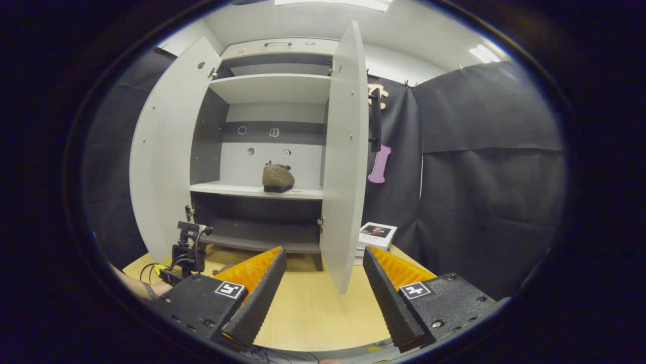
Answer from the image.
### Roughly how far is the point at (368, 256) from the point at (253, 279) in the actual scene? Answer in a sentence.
My estimate is 10.1 cm.

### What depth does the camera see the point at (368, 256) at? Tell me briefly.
Around 13.2 cm.

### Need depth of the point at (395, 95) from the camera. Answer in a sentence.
It's roughly 106.9 cm from the lens.

